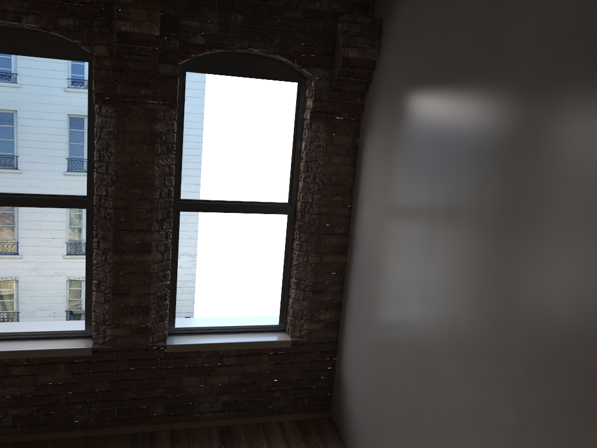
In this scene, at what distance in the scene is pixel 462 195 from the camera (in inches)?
99.6

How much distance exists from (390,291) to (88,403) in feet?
7.67

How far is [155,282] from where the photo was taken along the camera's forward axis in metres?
3.72

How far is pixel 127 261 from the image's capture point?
3.62 m

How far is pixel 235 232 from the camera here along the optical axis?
395 centimetres

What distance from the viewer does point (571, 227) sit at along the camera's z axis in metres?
1.86

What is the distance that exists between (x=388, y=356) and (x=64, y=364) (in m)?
2.26

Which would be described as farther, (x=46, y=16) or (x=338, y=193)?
(x=338, y=193)

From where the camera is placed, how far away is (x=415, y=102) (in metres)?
3.03

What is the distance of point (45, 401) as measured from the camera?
3662mm

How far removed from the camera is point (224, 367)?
3.95 meters

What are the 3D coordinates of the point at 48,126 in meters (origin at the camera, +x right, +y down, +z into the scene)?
(-1.70, -0.50, 3.51)

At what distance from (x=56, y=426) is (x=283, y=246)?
2.08m

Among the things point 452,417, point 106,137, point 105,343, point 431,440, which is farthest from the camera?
point 105,343

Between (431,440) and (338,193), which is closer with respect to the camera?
(431,440)

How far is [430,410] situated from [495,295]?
2.86ft

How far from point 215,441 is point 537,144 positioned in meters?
3.11

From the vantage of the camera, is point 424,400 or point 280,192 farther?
point 280,192

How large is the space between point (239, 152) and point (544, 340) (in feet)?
8.23

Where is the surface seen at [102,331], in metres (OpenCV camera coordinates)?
(-1.41, 0.94, 3.70)

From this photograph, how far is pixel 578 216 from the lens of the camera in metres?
1.83

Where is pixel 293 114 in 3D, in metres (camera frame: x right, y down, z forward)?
(-0.04, -0.65, 3.92)

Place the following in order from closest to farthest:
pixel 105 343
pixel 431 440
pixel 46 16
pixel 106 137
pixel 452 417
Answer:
pixel 452 417 < pixel 431 440 < pixel 46 16 < pixel 106 137 < pixel 105 343
